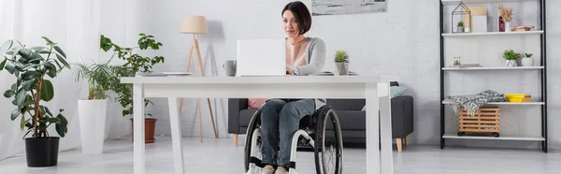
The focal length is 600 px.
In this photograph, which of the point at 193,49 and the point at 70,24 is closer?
the point at 70,24

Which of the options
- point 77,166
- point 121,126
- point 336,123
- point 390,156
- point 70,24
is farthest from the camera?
point 121,126

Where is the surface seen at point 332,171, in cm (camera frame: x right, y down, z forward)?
(29, 47, 335)

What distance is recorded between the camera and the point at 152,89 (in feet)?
8.21

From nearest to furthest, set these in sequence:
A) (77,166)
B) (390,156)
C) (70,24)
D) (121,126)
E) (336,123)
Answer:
(390,156) → (336,123) → (77,166) → (70,24) → (121,126)

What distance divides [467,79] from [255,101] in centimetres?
196

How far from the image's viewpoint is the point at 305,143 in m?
3.03

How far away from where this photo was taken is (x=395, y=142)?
5.54m

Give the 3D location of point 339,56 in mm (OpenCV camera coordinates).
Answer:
(246, -126, 2484)

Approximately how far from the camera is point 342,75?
244 cm

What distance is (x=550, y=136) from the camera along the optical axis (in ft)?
17.5

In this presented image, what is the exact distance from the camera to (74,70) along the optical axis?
5.19m

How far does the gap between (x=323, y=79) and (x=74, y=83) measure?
11.7ft

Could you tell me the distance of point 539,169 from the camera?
402 cm

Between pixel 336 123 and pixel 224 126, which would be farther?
pixel 224 126

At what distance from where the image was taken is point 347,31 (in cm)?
586

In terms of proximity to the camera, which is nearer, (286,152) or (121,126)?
(286,152)

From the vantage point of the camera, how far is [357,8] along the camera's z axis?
5.78 metres

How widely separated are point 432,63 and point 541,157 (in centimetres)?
136

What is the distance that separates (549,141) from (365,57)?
1.81m

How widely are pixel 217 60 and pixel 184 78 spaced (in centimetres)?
396

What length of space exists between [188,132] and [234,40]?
1.12m

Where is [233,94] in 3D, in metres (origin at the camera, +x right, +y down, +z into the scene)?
(-0.19, 0.03, 2.39)
